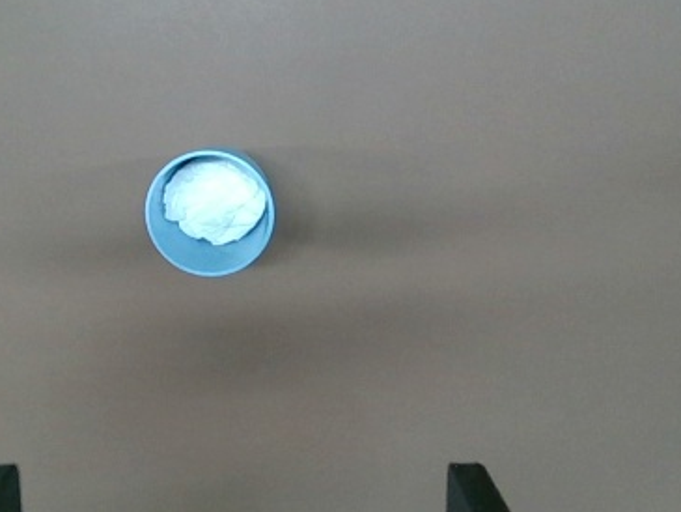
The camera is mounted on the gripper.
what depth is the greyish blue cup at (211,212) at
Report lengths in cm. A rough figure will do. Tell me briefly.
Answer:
50 centimeters or so.
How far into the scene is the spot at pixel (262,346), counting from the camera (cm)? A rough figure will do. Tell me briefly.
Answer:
I'd estimate 57 centimeters.
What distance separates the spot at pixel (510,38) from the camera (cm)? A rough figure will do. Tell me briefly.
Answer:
I'd estimate 53 centimeters.
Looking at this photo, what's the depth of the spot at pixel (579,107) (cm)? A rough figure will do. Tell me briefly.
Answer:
I'd estimate 54 centimeters.
